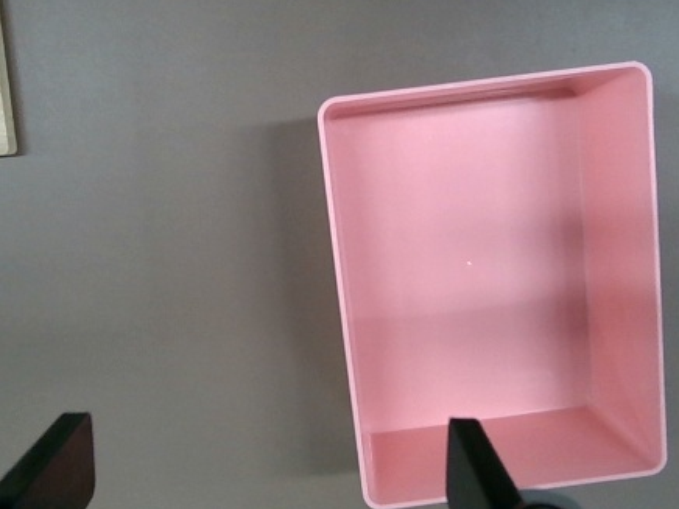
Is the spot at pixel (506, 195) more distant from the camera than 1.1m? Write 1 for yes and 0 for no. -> 0
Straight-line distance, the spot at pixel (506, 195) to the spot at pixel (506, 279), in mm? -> A string stretched from the spot at pixel (506, 195) to the spot at pixel (506, 279) would measure 77mm.
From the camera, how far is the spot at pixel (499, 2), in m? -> The estimated depth of the spot at pixel (499, 2) from the camera is 0.506m.
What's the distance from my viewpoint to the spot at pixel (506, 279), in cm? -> The spot at pixel (506, 279) lies at roughly 55.8cm from the camera.
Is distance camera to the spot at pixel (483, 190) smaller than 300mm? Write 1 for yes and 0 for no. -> 0
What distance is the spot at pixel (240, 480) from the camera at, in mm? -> Seen from the camera, the spot at pixel (240, 480) lies at a depth of 586mm.
